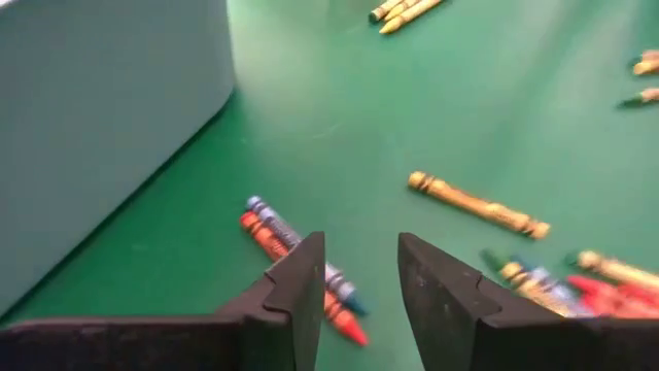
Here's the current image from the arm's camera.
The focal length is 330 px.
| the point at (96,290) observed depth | 17.5 cm |
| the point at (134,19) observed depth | 13.3 cm |
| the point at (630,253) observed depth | 18.1 cm |
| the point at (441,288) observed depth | 7.2 cm |
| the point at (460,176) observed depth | 20.5 cm |
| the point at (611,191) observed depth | 19.9 cm |
